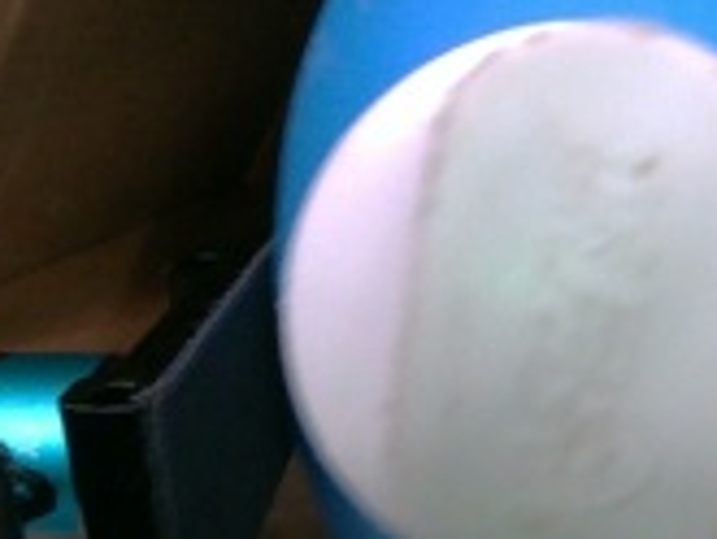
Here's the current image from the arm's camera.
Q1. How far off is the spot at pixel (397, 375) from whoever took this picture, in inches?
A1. About 3 inches from the camera.

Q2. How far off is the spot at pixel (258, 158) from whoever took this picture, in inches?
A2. About 9 inches from the camera.

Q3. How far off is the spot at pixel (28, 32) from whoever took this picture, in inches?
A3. About 4 inches from the camera.

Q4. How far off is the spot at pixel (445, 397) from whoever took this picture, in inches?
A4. About 3 inches from the camera.

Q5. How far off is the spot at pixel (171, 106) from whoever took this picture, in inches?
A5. About 7 inches from the camera.

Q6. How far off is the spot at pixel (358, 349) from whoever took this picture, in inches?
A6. About 3 inches from the camera.

